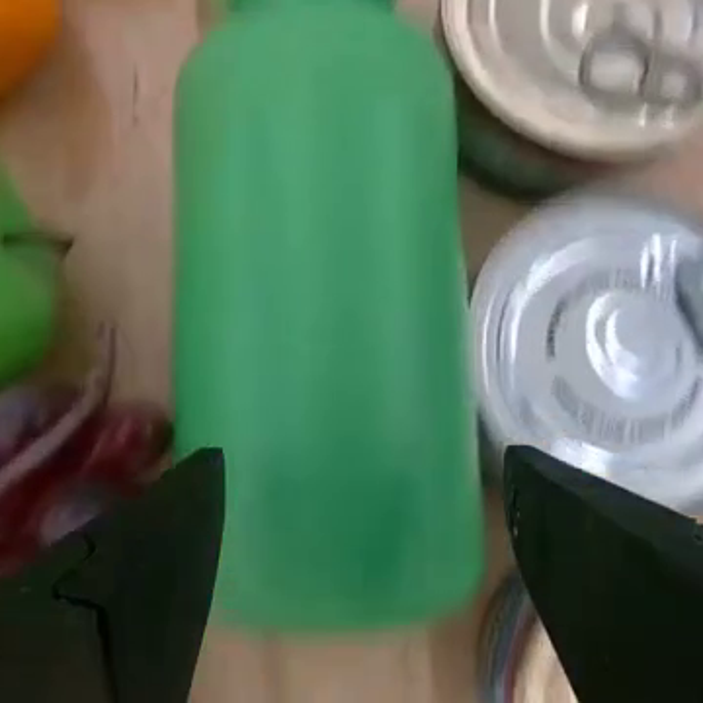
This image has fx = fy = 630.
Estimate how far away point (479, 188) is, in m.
0.203
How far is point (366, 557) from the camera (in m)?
0.116
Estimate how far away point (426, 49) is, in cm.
14.4
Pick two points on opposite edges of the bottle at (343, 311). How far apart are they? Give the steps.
Actual span ≈ 6.3 cm
Endpoints: (176, 323), (464, 303)
Span in the image = sqrt((464 - 176)^2 + (323 - 303)^2) = 289 px
